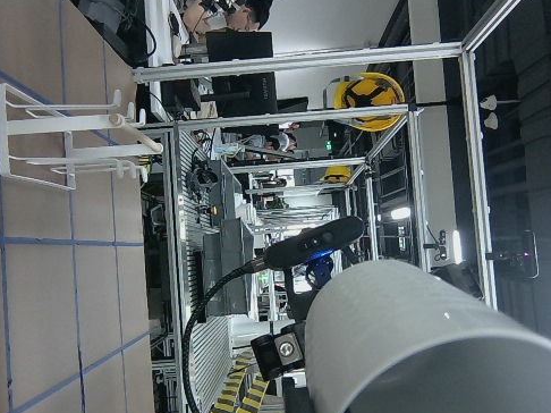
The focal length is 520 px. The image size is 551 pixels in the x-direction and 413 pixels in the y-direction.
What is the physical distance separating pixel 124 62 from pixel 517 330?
4.573 feet

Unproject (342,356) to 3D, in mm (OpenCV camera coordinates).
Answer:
(18, 41, 140)

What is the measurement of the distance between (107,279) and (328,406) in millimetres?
1072

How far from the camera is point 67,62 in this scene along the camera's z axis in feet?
3.308

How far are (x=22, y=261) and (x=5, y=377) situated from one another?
16.7 centimetres

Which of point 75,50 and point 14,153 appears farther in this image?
point 75,50

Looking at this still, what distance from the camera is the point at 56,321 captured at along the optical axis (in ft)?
2.847

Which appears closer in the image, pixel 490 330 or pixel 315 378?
pixel 490 330

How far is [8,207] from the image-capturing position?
0.750 meters

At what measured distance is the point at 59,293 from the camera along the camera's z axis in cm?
89.2

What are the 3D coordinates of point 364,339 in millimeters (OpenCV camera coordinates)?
(24, 36, 139)

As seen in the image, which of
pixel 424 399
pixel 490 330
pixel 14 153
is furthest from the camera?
pixel 14 153

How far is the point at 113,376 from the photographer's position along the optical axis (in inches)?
44.12

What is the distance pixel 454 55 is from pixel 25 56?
112.8 centimetres

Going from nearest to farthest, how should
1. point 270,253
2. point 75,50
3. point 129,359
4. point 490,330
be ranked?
point 490,330
point 270,253
point 75,50
point 129,359

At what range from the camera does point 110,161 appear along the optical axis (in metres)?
0.965

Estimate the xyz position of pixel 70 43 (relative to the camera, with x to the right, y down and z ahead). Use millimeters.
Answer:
(-397, -315, 1029)

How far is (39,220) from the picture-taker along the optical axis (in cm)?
83.8

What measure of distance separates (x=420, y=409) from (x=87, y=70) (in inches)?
42.44

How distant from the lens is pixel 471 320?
131 millimetres

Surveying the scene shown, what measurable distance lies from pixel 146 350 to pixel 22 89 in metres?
0.799

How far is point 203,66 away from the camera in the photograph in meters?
1.500

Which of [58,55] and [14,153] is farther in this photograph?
[58,55]
